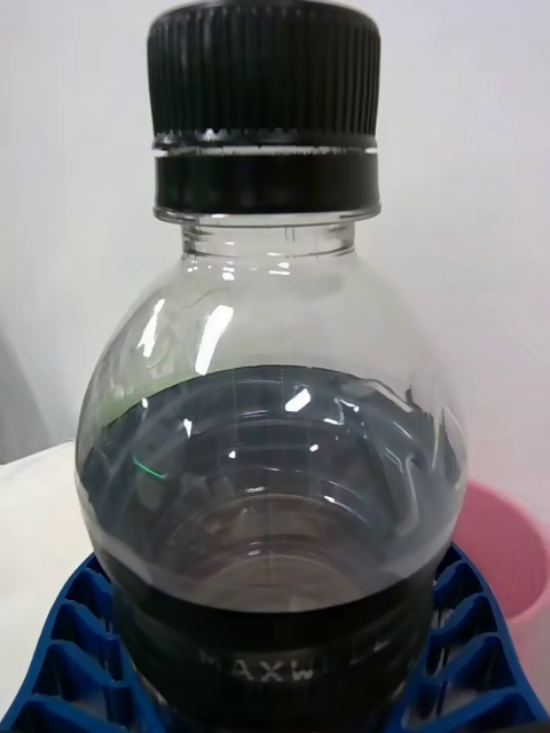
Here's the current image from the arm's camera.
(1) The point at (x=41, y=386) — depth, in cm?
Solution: 104.2
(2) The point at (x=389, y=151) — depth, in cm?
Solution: 34.0
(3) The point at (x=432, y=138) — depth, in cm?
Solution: 31.6
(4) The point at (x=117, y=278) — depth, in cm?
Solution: 68.7
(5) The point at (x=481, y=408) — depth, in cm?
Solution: 33.6
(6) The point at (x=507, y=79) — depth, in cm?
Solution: 27.7
